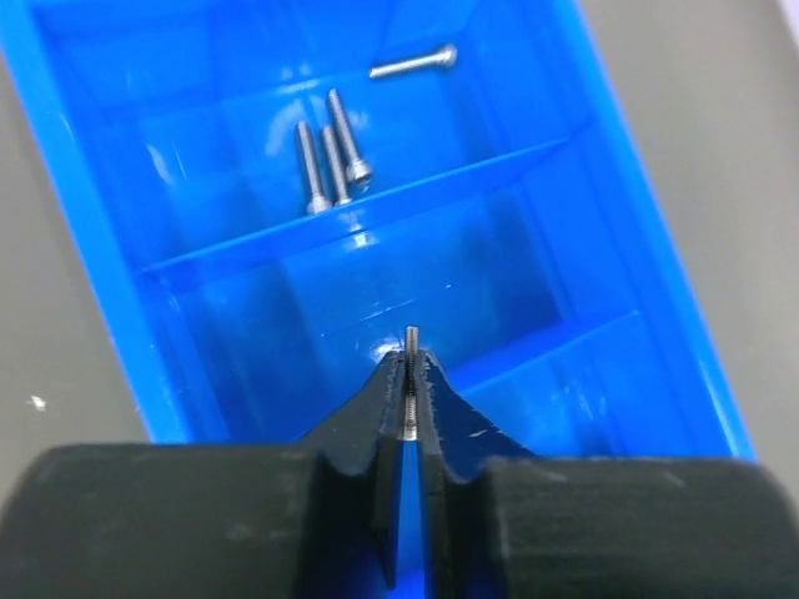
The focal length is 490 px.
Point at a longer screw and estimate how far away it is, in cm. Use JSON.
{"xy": [358, 171], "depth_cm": 23.7}
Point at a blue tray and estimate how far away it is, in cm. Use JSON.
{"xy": [506, 233], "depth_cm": 26.5}
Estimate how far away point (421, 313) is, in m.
0.247
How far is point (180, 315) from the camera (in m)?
0.210
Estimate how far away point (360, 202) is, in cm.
18.8
